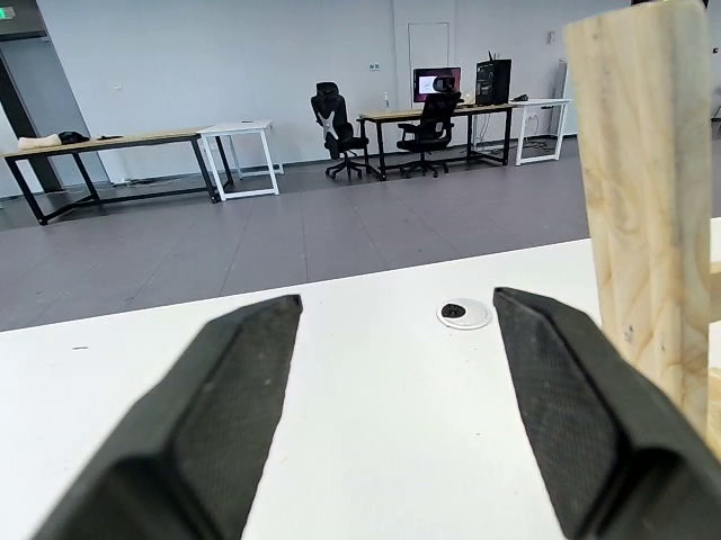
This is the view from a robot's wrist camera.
Estimate the distance from the camera to the point at (x=674, y=487).
[A] 46 mm
[B] 84 mm
-> A
which is deeper the point at (x=555, y=312) or the point at (x=489, y=363)
[A] the point at (x=489, y=363)
[B] the point at (x=555, y=312)
-> A
Less than 500 mm from the camera: is that where the point at (x=430, y=367) is?
[A] No
[B] Yes
-> B
How far is the point at (x=522, y=275) from where the picture was taken?
[A] 285 mm
[B] 468 mm
-> B
Camera-to-point at (x=700, y=379) range?
[A] 213 mm
[B] 341 mm
[C] 133 mm
[D] 547 mm
-> C
Estimate how far from the lens the point at (x=67, y=341) is.
[A] 1280 mm
[B] 2309 mm
[C] 709 mm
[D] 393 mm
-> D
